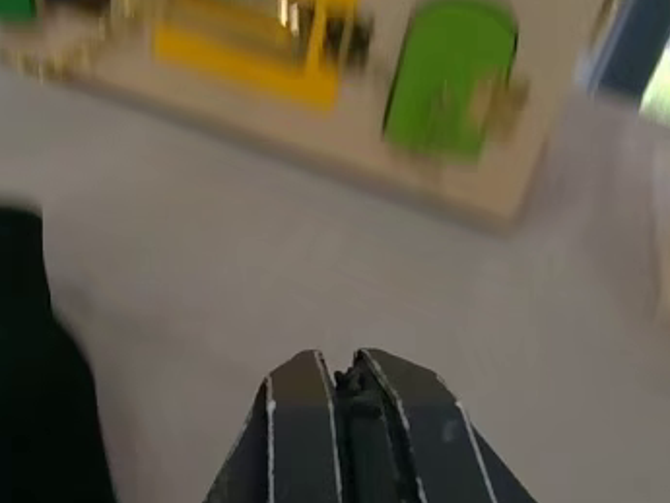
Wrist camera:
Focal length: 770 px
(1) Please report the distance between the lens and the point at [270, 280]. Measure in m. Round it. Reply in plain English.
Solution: The estimated depth of the point at [270, 280] from the camera is 0.31 m.
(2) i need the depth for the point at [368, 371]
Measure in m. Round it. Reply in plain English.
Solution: Relative to the camera, the point at [368, 371] sits at a depth of 0.09 m.
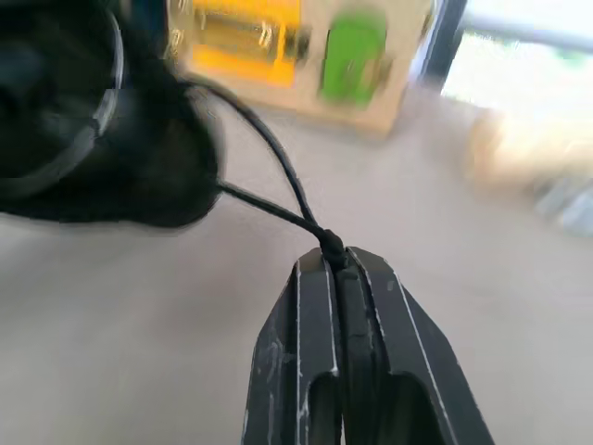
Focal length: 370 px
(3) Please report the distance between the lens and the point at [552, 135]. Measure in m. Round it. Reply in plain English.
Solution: The estimated depth of the point at [552, 135] from the camera is 0.27 m.
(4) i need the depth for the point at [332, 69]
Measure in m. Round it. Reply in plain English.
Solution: Relative to the camera, the point at [332, 69] sits at a depth of 0.31 m.
